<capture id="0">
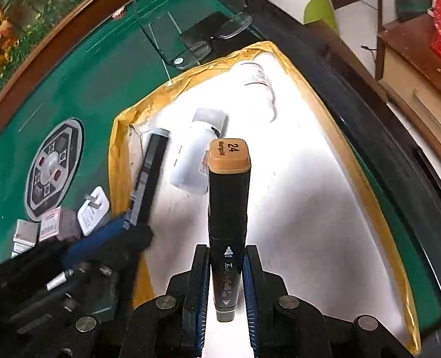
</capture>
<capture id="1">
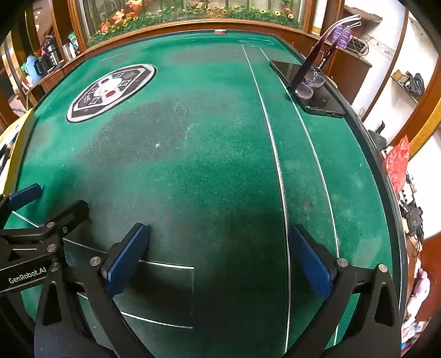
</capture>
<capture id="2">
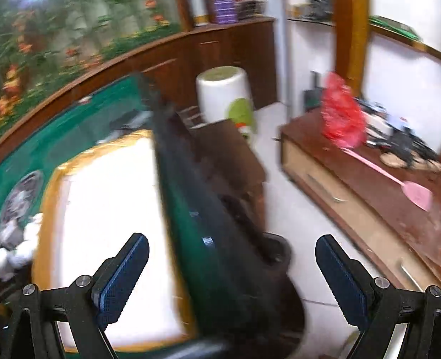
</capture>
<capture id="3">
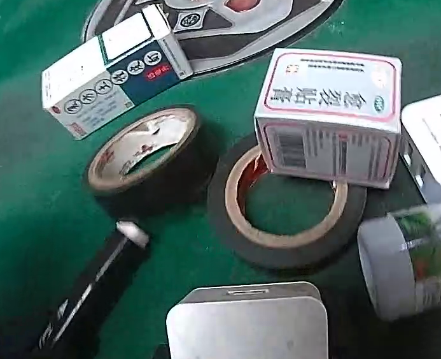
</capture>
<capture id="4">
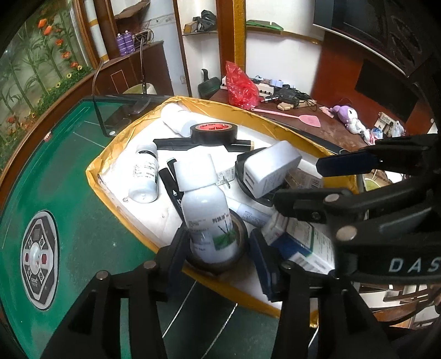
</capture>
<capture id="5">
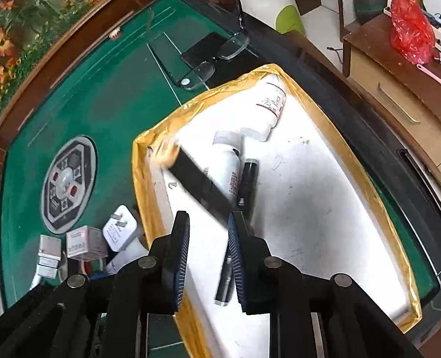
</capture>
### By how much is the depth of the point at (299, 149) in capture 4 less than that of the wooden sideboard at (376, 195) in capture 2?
0.431m

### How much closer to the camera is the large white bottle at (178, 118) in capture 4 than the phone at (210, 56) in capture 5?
0.091m

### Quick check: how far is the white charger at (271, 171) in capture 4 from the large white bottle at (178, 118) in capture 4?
0.155m

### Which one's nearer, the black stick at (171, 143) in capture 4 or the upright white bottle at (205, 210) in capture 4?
The upright white bottle

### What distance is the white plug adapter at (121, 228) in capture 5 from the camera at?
0.249m

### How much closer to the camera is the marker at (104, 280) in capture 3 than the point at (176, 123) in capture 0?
0.124m

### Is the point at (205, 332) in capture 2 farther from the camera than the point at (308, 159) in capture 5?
No

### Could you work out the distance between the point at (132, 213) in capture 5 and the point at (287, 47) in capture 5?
0.299m

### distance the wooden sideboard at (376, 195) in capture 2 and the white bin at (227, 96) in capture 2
0.890m

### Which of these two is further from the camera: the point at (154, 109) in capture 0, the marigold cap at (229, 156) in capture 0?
The point at (154, 109) in capture 0

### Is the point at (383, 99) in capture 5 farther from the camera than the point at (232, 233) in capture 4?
Yes

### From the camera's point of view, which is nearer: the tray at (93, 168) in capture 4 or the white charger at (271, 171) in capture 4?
The white charger

